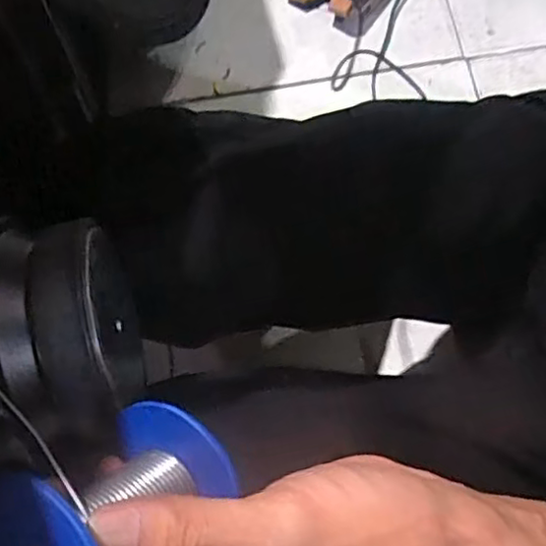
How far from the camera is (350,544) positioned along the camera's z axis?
0.199 meters

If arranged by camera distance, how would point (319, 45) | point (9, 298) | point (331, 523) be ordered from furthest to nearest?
point (319, 45)
point (9, 298)
point (331, 523)

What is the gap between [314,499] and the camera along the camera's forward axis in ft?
0.665

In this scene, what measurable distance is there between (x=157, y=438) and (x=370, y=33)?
70.9cm

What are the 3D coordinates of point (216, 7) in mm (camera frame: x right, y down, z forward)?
(-76, -341, 852)

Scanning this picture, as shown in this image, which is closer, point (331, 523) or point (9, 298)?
point (331, 523)

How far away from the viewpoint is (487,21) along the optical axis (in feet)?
2.726

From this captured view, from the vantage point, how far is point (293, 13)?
83.8cm

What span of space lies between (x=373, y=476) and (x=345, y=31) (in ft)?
2.320

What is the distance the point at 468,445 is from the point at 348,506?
24.7cm

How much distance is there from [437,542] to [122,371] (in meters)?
0.222

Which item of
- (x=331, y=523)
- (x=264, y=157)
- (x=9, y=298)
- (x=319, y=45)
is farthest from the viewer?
(x=319, y=45)

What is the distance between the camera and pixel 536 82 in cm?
81.2

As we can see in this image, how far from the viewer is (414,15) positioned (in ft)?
2.741

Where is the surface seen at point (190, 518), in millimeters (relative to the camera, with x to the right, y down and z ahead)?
(-25, 74, 192)

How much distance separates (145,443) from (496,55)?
73.7cm

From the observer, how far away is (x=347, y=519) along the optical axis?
0.663ft

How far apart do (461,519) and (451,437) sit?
21.3 centimetres

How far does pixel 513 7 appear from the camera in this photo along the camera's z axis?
0.846 m

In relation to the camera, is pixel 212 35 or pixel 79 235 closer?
pixel 79 235

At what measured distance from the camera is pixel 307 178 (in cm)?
38.8

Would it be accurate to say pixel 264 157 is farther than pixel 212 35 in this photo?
No

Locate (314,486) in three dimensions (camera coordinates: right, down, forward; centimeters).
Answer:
(1.2, 6.9, 20.8)
